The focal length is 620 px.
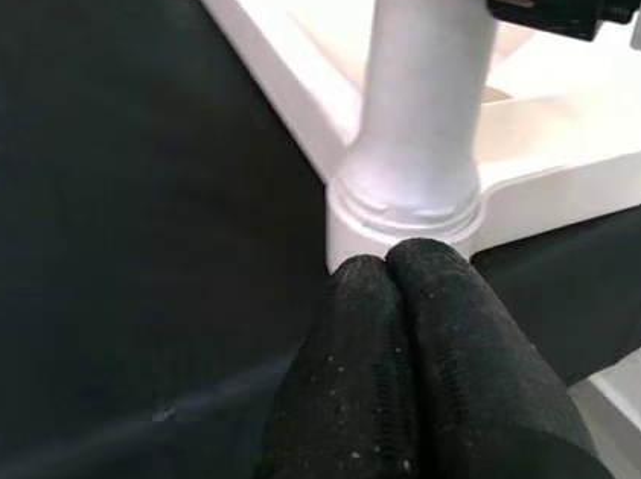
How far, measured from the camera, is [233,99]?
335mm

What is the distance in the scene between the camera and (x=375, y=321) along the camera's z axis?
0.072 meters

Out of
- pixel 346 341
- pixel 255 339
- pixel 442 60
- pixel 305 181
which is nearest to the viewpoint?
pixel 346 341

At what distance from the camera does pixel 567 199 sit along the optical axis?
0.853 feet

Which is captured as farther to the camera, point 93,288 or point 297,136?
point 297,136

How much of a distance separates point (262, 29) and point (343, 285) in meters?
0.257

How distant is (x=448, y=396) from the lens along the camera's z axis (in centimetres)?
6.4

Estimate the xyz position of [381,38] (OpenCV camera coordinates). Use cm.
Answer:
(1.8, -6.0, 18.1)

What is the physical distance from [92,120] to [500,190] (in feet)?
0.662

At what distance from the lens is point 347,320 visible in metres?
0.074

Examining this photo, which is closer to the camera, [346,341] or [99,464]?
[346,341]

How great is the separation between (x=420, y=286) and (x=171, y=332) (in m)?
0.166

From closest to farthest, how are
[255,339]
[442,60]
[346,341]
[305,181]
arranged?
1. [346,341]
2. [442,60]
3. [255,339]
4. [305,181]

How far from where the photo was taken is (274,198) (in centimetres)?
28.0

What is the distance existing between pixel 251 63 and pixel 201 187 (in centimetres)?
9.2

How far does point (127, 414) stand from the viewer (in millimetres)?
206

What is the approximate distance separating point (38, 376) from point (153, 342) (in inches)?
1.45

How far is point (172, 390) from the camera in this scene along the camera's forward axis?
0.213 m

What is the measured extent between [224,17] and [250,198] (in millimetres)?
150

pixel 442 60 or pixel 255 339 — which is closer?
pixel 442 60

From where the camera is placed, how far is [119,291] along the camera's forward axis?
0.778 feet

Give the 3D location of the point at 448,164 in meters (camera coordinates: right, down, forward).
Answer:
(0.043, -0.025, 0.204)

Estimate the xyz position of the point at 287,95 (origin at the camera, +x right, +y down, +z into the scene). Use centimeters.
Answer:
(-1.6, -7.0, 29.8)
